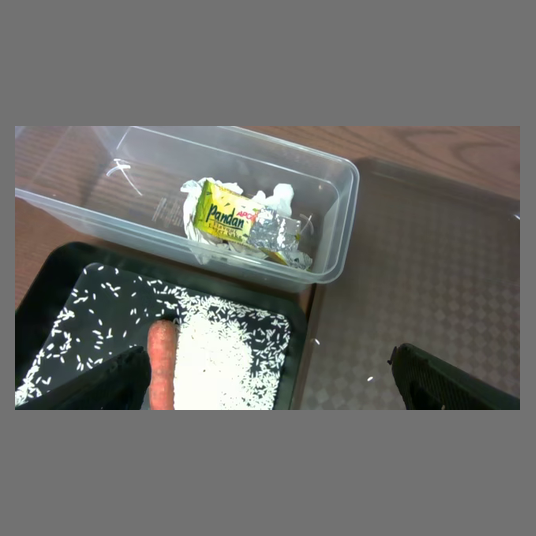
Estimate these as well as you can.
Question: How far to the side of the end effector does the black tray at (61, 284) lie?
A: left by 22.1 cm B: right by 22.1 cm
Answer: A: left by 22.1 cm

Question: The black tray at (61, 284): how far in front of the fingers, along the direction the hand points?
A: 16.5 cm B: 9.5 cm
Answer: A: 16.5 cm

